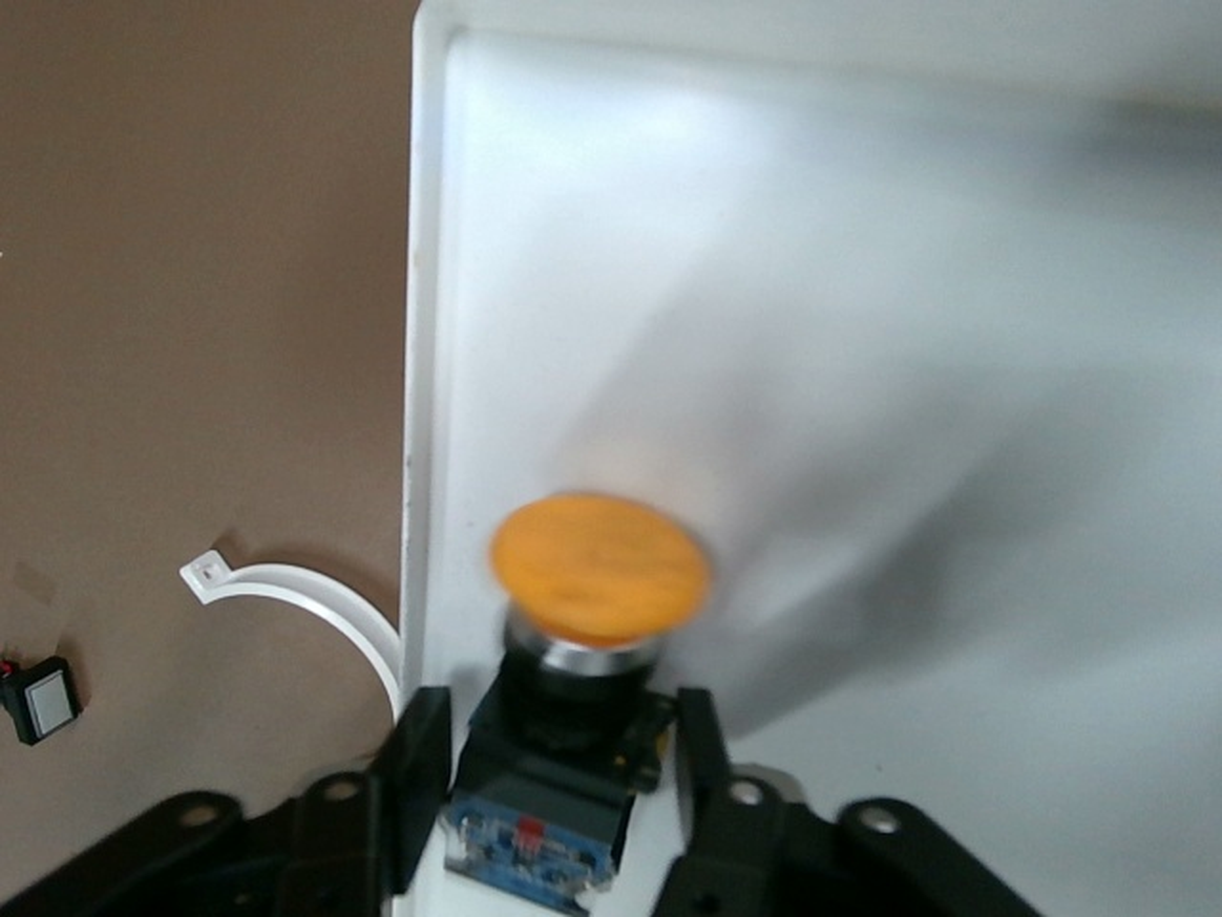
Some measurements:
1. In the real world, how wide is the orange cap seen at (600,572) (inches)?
~1.7 inches.
